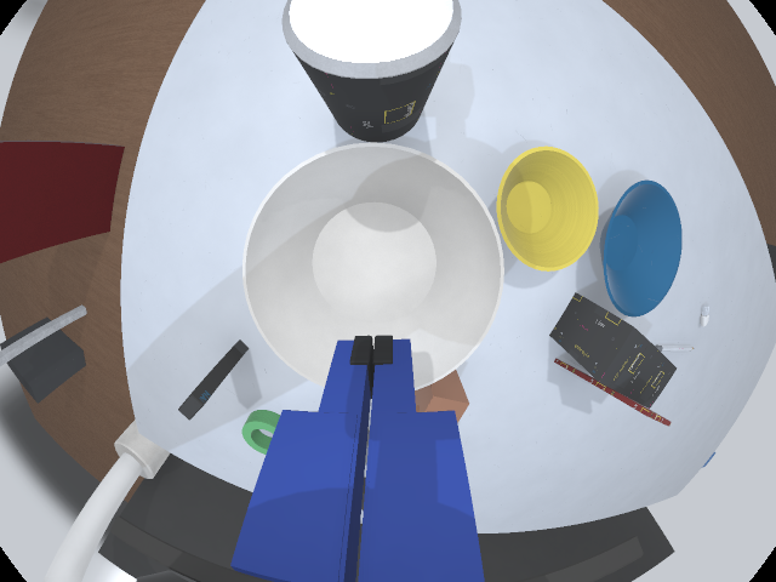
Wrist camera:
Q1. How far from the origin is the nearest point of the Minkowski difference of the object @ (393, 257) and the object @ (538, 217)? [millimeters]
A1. 14

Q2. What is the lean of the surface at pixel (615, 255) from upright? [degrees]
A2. 90

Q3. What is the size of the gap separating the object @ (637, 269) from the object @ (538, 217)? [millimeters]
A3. 12

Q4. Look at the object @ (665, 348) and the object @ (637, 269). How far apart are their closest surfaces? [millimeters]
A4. 112

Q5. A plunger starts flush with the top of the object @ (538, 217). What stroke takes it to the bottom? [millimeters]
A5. 34

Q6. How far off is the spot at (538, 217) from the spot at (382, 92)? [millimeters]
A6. 163

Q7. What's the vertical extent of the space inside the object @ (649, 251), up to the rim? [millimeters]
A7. 38

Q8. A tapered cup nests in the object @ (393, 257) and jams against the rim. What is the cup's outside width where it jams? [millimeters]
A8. 152

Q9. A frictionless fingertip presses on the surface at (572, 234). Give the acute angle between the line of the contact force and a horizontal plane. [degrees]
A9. 29

